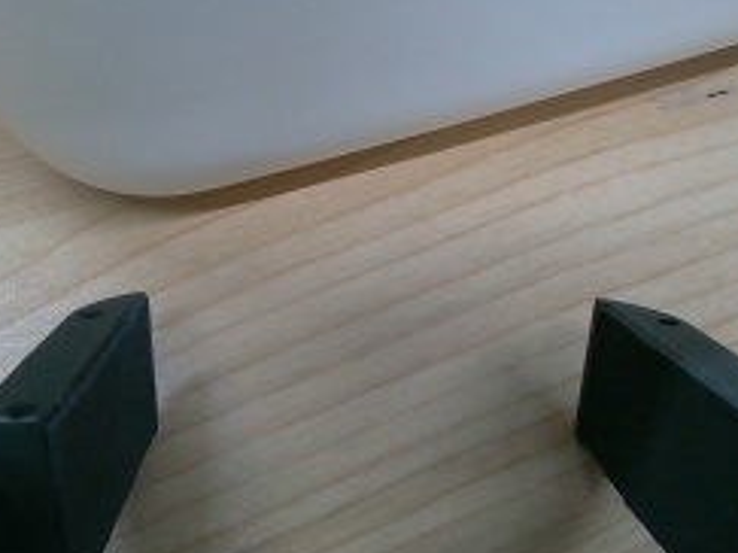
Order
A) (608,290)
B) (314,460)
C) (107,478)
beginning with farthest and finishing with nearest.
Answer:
(608,290), (314,460), (107,478)

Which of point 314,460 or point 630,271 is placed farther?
point 630,271

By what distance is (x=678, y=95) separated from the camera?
0.497 ft

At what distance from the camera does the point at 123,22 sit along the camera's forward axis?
86 mm

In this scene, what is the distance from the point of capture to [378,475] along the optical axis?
102mm

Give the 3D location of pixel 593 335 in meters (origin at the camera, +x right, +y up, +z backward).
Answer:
(0.029, -0.008, -0.090)

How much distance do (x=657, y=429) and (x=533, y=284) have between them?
0.163 ft

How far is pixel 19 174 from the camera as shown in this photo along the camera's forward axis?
125 millimetres

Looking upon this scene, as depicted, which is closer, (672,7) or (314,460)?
(314,460)

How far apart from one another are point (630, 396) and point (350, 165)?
73mm

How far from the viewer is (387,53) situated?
0.347ft

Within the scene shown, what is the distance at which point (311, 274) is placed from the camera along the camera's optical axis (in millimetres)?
119

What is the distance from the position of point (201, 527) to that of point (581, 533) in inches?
2.24

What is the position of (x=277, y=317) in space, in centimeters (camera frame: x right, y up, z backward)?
(-1.6, -0.7, -11.4)

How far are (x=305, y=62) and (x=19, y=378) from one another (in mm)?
61

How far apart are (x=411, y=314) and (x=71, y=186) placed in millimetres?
71

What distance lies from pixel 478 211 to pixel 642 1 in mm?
45

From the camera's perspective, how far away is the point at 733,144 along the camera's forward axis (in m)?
0.145

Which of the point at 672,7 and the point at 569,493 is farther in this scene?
the point at 672,7

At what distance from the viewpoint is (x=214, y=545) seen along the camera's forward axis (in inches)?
3.69

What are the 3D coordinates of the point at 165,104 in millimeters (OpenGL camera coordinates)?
(-31, 26, -98)

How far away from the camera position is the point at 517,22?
0.112 meters

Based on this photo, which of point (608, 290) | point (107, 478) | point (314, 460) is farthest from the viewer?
point (608, 290)
